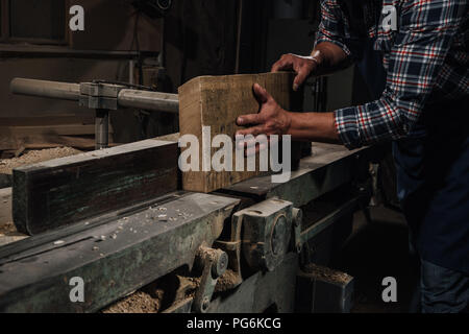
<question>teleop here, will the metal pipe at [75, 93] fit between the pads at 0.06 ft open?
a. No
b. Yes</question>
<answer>a</answer>
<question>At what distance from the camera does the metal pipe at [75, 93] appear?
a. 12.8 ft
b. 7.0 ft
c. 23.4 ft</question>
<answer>b</answer>
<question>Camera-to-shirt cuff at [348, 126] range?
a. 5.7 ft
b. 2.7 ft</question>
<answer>a</answer>
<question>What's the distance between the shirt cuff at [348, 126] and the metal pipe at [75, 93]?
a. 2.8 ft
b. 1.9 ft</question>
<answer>a</answer>
